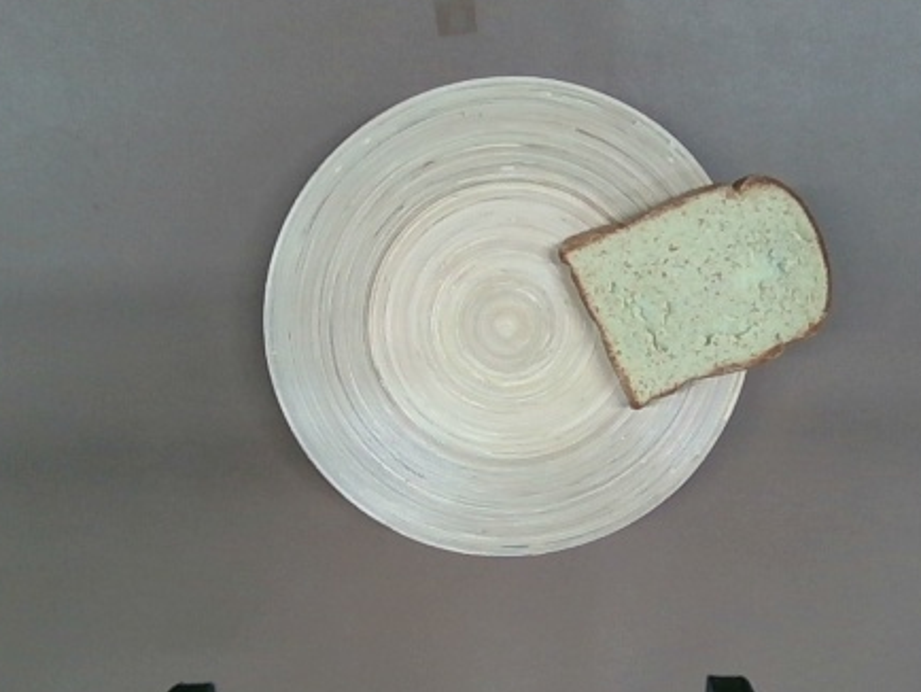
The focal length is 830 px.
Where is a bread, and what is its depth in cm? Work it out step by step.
Pixel: (697, 289)
Opposite edges: (597, 325), (820, 242)
Span in pixels = √((820 - 597)² + (325 - 242)²) = 238 px
True span ≈ 13.9 cm
Distance from the camera = focal length · true span / span in pixels = 830 · 13.9 / 238 = 48.5 cm
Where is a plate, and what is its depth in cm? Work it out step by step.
Pixel: (448, 387)
Opposite edges: (456, 83), (536, 552)
Span in pixels = √((536 - 456)² + (552 - 83)²) = 476 px
True span ≈ 30.1 cm
Distance from the camera = focal length · true span / span in pixels = 830 · 30.1 / 476 = 52.5 cm
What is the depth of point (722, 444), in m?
0.581
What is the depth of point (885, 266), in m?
0.549
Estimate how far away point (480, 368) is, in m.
0.546
